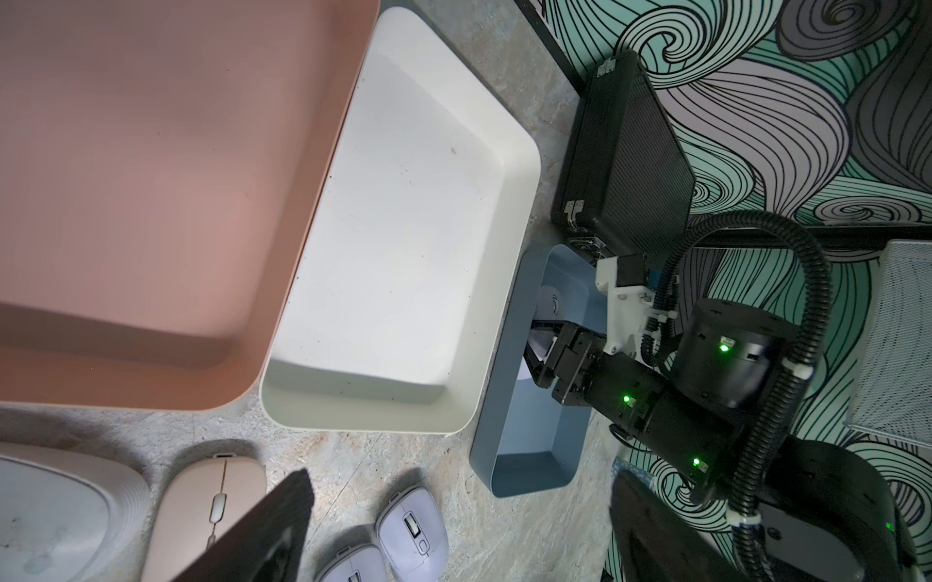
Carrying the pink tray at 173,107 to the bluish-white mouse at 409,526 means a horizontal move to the right in the frame.
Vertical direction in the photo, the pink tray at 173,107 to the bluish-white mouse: down.
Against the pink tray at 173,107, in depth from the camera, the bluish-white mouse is farther.
